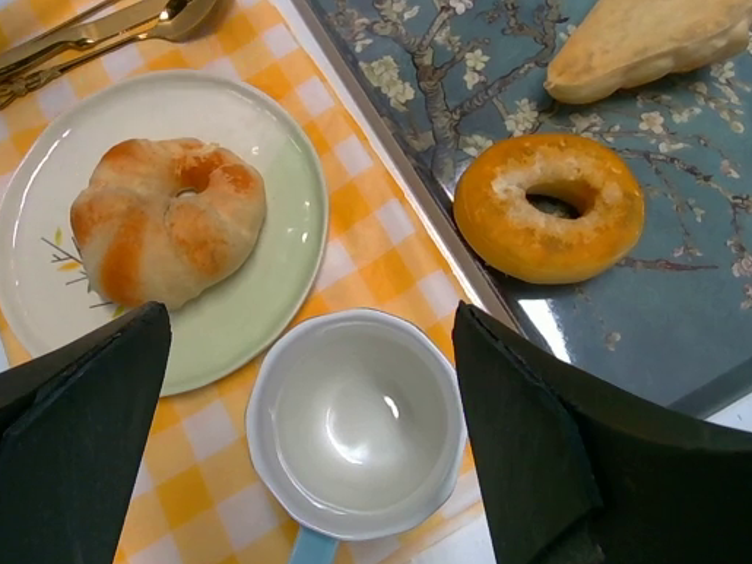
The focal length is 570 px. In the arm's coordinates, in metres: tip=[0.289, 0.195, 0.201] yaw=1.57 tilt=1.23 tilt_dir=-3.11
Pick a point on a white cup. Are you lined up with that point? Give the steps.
White cup: pixel (355, 417)
Going straight down, the gripper lands at: (336, 365)
Gap right in the picture: about 0.006 m
Gap up in the picture: about -0.018 m
Picture right, in the arm's axes = (cos(yaw), sin(yaw)) = (cos(1.57), sin(1.57)) = (0.001, 1.000)
Picture up, in the arm's axes = (-sin(yaw), cos(yaw)) = (-1.000, 0.001)
Move = gap right * picture right + gap up * picture up = 0.006 * (0.001, 1.000) + (-0.018) * (-1.000, 0.001) = (0.018, 0.006) m
Target = tip + move = (0.289, 0.195) + (0.018, 0.006) = (0.307, 0.201) m
Distance to move = sqrt(0.018^2 + 0.006^2) = 0.019 m
Lined up (within 0.02 m)? 0.019 < 0.02, so yes
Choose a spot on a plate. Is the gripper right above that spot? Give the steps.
Plate: pixel (222, 329)
Going straight down, the gripper lands at: (336, 365)
Gap right in the picture: about -0.072 m
Gap up in the picture: about 0.033 m
Picture right, in the arm's axes = (cos(yaw), sin(yaw)) = (cos(1.57), sin(1.57)) = (0.001, 1.000)
Picture up, in the arm's axes = (-sin(yaw), cos(yaw)) = (-1.000, 0.001)
Move = gap right * picture right + gap up * picture up = -0.072 * (0.001, 1.000) + 0.033 * (-1.000, 0.001) = (-0.033, -0.072) m
Target = tip + move = (0.289, 0.195) + (-0.033, -0.072) = (0.256, 0.123) m
Distance to move = sqrt((-0.033)^2 + (-0.072)^2) = 0.079 m
Lined up (within 0.02 m)? 0.079 >= 0.02, so no
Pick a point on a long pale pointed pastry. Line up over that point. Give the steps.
Long pale pointed pastry: pixel (679, 10)
Going straight down, the gripper lands at: (336, 365)
Gap right in the picture: about 0.183 m
Gap up in the picture: about 0.195 m
Picture right, in the arm's axes = (cos(yaw), sin(yaw)) = (cos(1.57), sin(1.57)) = (0.001, 1.000)
Picture up, in the arm's axes = (-sin(yaw), cos(yaw)) = (-1.000, 0.001)
Move = gap right * picture right + gap up * picture up = 0.183 * (0.001, 1.000) + 0.195 * (-1.000, 0.001) = (-0.195, 0.183) m
Target = tip + move = (0.289, 0.195) + (-0.195, 0.183) = (0.094, 0.378) m
Distance to move = sqrt((-0.195)^2 + 0.183^2) = 0.267 m
Lined up already (within 0.02 m)? 0.267 >= 0.02, so no
